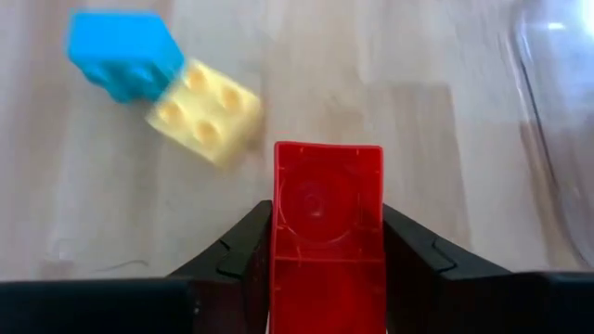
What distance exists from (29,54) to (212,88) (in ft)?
0.318

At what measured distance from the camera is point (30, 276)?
11.9cm

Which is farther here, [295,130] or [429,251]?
[295,130]

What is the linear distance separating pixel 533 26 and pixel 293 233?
16.6 cm

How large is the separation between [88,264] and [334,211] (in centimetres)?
10.5

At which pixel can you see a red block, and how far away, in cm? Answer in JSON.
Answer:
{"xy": [327, 231], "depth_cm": 8.2}

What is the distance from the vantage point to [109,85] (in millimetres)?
118

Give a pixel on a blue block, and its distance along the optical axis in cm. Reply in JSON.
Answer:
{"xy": [121, 51], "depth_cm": 10.8}

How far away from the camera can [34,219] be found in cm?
12.4

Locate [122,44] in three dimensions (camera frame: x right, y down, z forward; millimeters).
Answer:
(-63, -44, 108)

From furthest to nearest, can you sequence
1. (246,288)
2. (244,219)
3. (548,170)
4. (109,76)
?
(548,170), (109,76), (244,219), (246,288)

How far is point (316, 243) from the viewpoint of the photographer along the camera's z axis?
0.266 ft

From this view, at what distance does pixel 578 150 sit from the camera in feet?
0.452

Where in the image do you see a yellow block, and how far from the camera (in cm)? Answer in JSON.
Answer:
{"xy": [205, 110], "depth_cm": 11.5}

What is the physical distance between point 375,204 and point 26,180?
143 mm

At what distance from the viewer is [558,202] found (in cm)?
13.2

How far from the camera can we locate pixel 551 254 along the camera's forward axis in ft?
0.417

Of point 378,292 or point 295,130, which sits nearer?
point 378,292

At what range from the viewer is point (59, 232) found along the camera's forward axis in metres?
0.123

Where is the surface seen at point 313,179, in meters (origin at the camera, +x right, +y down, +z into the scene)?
(0.005, 0.004, 0.083)
